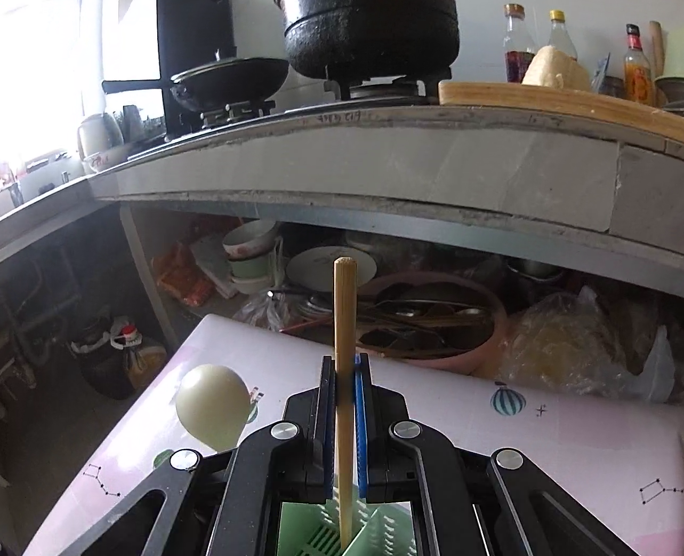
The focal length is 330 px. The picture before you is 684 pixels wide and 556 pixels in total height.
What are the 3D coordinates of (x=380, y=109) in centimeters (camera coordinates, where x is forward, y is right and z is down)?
(19.9, 2.6, -11.4)

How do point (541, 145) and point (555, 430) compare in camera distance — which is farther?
point (555, 430)

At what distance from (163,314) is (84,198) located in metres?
0.457

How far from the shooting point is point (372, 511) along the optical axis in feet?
0.449

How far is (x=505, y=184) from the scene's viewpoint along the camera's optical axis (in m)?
0.174

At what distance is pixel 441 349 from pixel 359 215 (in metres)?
0.305

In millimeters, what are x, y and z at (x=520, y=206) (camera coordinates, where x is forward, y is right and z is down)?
(173, 108, -44)

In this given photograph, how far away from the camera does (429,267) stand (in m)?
0.633

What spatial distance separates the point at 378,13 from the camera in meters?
0.291

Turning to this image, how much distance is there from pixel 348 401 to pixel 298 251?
0.706 meters

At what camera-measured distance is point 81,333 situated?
86.7cm

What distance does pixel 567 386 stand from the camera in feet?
1.004

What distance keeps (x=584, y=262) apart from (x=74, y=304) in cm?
143.0

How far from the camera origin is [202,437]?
0.618ft

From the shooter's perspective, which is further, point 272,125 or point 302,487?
point 272,125

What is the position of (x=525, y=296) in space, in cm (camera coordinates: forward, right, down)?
(57.8, 36.6, 3.6)

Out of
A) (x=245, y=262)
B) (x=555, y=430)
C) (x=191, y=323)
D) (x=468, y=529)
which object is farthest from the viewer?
(x=191, y=323)

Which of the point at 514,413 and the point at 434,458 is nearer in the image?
the point at 434,458

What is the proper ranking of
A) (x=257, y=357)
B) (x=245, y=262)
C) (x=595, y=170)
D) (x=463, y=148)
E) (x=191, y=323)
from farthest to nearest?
(x=191, y=323)
(x=245, y=262)
(x=257, y=357)
(x=463, y=148)
(x=595, y=170)

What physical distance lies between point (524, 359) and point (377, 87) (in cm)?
42.9

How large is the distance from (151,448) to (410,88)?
60.9cm

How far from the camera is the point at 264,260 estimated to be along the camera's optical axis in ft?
2.453

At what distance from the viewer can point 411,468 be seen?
0.068 metres
